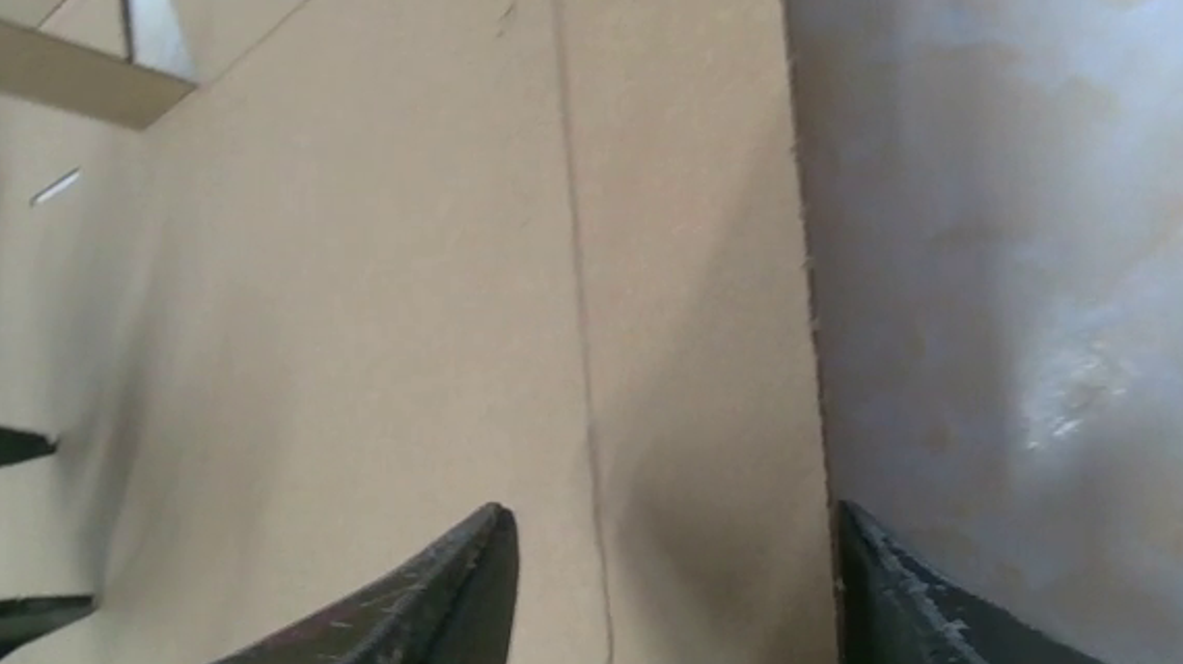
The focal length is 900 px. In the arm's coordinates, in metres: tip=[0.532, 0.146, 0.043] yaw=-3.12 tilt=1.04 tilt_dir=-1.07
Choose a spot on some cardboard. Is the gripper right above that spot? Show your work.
Cardboard: at (333, 310)
Spot straight below the gripper: (716, 514)
Gap right in the image ≈ -0.131 m
Gap up in the image ≈ 0.044 m
Image right, in the arm's axes = (cos(yaw), sin(yaw)) = (cos(-3.12), sin(-3.12)) = (-1.000, -0.022)
Image up, in the arm's axes = (-sin(yaw), cos(yaw)) = (0.022, -1.000)
Move = gap right × image right + gap up × image up = -0.131 × (-1.000, -0.022) + 0.044 × (0.022, -1.000) = (0.132, -0.041) m
Goal = tip + move = (0.532, 0.146) + (0.132, -0.041) = (0.664, 0.105) m
Distance to move = √(0.132² + (-0.041)²) = 0.138 m
Lined up (within 0.02 m)? 0.138 ≥ 0.02, so no
